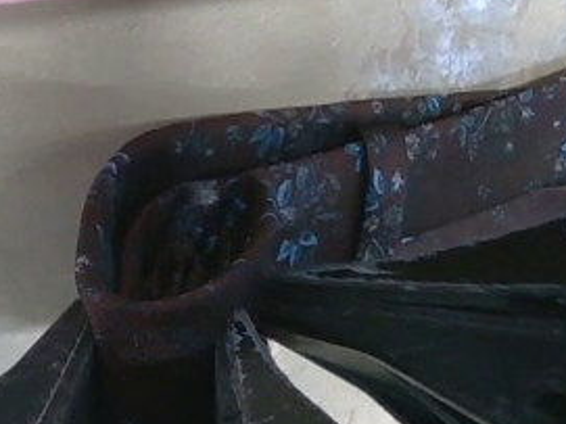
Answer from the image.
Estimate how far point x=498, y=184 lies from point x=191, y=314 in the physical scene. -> 0.141 m
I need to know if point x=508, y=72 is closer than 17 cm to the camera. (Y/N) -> N
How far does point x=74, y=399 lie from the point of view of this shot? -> 0.099 m
